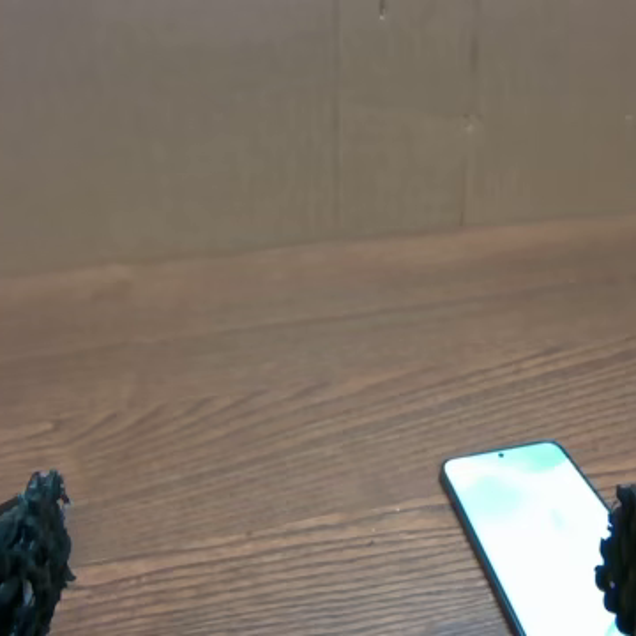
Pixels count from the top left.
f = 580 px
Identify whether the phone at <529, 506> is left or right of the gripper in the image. Right
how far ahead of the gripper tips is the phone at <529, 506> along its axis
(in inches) 6.2 inches
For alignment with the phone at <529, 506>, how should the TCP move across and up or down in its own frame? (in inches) Right by 3.8 inches, down by 5.9 inches
